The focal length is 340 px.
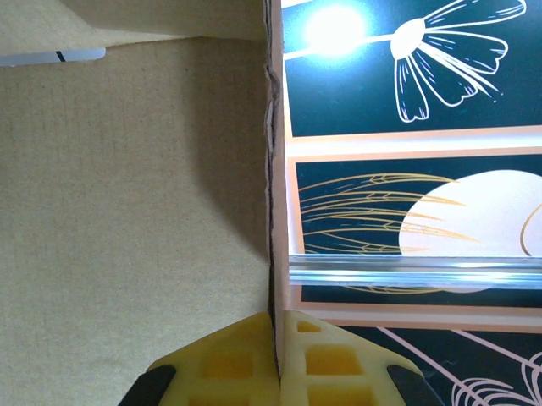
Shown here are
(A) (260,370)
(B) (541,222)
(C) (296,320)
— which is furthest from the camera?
(B) (541,222)

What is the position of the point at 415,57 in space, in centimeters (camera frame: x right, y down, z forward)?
(16.1, -16.5, 36.9)

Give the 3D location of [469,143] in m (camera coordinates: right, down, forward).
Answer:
(0.259, -0.083, 0.433)

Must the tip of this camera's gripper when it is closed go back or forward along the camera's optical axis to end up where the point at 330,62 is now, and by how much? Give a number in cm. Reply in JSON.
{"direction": "forward", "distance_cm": 29.0}

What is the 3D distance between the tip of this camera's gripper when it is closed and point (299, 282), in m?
0.541

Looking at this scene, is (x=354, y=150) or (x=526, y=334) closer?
(x=354, y=150)

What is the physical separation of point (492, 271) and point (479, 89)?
0.339 m

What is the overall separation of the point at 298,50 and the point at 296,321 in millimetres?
361

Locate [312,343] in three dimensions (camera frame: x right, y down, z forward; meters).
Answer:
(0.009, 0.030, 0.072)

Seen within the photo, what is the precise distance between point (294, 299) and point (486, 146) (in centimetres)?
38.4

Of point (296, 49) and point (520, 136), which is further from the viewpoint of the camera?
point (520, 136)

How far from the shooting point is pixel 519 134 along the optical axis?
0.415m

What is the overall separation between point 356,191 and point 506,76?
228 millimetres

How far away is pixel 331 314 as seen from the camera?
578mm

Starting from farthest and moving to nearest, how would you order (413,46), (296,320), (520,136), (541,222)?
1. (541,222)
2. (520,136)
3. (413,46)
4. (296,320)

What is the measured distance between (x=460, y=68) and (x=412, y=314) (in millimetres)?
390

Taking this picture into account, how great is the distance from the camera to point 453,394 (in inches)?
18.57

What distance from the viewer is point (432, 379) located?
489 millimetres

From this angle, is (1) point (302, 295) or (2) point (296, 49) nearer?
(2) point (296, 49)

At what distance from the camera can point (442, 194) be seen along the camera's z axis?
0.496 metres

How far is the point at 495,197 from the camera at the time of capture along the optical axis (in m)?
0.487

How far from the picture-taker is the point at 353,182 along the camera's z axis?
0.500 meters

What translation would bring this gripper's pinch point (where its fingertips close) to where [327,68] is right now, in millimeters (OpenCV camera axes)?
(64, -195, 296)

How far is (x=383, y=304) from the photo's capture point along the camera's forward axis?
581mm

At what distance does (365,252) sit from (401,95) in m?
0.300

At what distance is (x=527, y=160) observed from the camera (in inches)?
17.32

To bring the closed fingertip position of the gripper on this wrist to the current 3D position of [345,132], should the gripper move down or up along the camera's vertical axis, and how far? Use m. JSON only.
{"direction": "up", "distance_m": 0.133}
